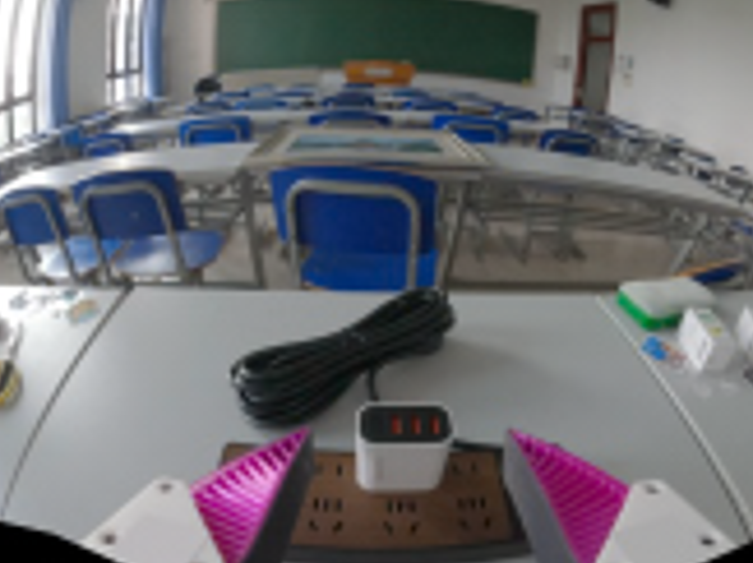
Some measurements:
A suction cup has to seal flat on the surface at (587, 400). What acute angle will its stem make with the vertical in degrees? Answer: 0
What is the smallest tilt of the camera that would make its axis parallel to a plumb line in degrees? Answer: 60
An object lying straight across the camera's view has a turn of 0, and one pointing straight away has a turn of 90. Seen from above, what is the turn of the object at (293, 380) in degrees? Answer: 36
